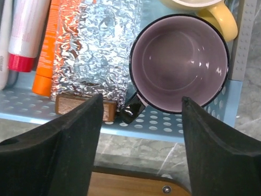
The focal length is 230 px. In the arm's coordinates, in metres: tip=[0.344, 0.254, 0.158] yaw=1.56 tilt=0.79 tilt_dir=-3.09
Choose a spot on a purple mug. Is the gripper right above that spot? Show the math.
Purple mug: at (179, 58)
Spot straight below the gripper: (148, 85)
Gap right in the image ≈ 0.031 m
Gap up in the image ≈ 0.024 m
Image right, in the arm's axes = (cos(yaw), sin(yaw)) = (cos(1.56), sin(1.56)) = (0.011, 1.000)
Image up, in the arm's axes = (-sin(yaw), cos(yaw)) = (-1.000, 0.011)
Move = gap right · image right + gap up · image up = 0.031 · (0.011, 1.000) + 0.024 · (-1.000, 0.011) = (-0.024, 0.031) m
New position = tip + move = (0.344, 0.254) + (-0.024, 0.031) = (0.320, 0.285) m
Distance to move = √((-0.024)² + 0.031²) = 0.039 m
Lined up (within 0.02 m)? 0.039 ≥ 0.02, so no
